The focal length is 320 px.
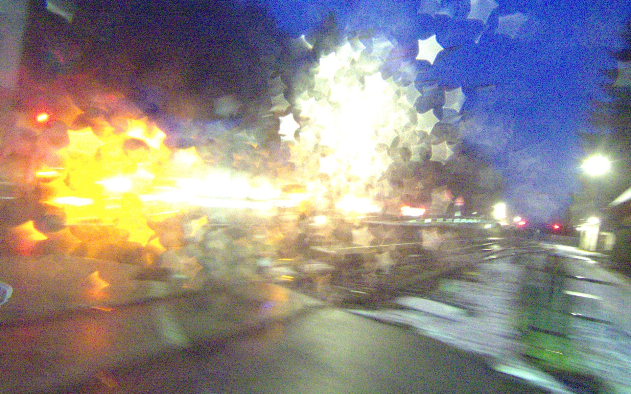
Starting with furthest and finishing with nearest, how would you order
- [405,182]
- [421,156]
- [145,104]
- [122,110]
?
[405,182] > [421,156] > [145,104] > [122,110]

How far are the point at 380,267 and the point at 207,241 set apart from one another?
516 cm

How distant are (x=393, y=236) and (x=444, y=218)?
14.1 meters

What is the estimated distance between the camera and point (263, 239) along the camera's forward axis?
852 cm

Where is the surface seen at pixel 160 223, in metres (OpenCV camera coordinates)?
(-4.28, 0.47, 8.88)

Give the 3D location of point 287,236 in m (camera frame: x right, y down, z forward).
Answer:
(-0.90, 0.91, 9.87)

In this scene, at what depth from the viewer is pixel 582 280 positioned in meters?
3.65

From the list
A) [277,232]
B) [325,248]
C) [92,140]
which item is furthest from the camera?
[92,140]

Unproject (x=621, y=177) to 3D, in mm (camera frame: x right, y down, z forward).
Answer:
(30972, -2772, 32941)

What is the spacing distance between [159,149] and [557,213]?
99.3ft

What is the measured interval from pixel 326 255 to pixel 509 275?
261 inches

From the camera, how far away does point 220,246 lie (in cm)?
712

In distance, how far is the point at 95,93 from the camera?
27.0 m

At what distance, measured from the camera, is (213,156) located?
28.2m

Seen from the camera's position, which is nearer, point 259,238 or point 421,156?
point 259,238

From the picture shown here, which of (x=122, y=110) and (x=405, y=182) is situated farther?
(x=405, y=182)

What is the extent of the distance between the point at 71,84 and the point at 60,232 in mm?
26278

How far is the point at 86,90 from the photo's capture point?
2658 cm

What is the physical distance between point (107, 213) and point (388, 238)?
1358 centimetres

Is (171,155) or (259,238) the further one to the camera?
(171,155)

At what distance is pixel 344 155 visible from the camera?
12.7 metres

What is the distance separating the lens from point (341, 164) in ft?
42.2

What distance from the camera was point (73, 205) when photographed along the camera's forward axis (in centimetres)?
619
